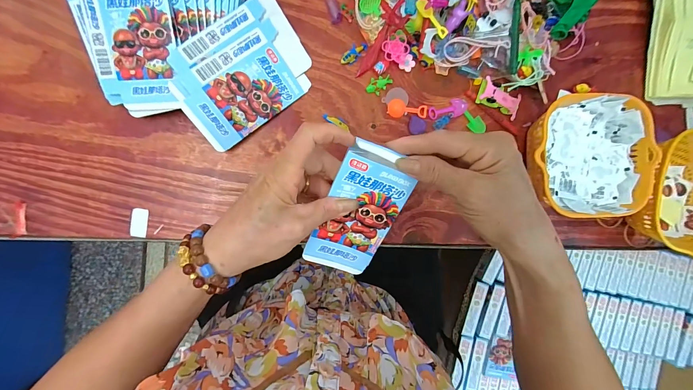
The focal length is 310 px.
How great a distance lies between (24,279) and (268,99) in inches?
33.59

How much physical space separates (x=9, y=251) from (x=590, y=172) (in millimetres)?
1123

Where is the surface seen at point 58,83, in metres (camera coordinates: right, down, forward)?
(-0.315, -0.121, 0.333)

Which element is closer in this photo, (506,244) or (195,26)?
(506,244)

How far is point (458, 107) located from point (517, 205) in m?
0.206

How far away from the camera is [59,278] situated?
2.793 feet

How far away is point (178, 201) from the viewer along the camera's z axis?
350 millimetres

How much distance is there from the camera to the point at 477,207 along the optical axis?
0.707ft

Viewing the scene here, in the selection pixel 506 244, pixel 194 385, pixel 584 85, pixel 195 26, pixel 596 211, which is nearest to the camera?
pixel 194 385

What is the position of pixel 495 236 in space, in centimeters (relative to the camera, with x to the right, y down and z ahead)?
(10.6, 3.0, 21.8)

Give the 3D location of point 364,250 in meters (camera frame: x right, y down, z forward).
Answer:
(0.017, 0.054, 0.296)

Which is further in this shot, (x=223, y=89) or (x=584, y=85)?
(x=584, y=85)

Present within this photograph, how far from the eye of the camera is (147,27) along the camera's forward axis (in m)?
0.299

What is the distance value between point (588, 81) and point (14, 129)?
0.685 m

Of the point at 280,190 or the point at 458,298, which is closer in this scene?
the point at 280,190

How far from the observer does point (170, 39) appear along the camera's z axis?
305mm

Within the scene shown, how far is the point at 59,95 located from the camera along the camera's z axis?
0.333 metres

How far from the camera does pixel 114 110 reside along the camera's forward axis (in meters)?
0.336

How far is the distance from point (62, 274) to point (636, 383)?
4.635ft

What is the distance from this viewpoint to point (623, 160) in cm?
36.7

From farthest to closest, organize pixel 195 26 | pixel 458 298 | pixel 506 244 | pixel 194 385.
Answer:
pixel 458 298
pixel 195 26
pixel 506 244
pixel 194 385

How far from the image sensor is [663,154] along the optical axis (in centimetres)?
35.6

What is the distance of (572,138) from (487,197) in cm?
23.7
